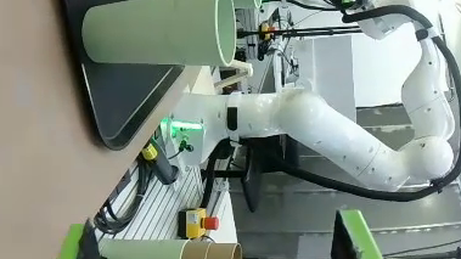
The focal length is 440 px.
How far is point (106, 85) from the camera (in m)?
0.524
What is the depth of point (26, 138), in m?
0.375
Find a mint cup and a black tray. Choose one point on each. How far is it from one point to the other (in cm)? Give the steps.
Mint cup: at (186, 28), depth ≈ 41.7 cm
Black tray: at (122, 93), depth ≈ 56.6 cm
Offset in the image plane ≈ 11.7 cm
Depth offset = 56.6 - 41.7 = 14.9 cm
Straight-line distance = √(offset in the image plane² + depth offset²) = √(11.7² + 14.9²) = 18.9 cm
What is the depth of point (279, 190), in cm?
400.4
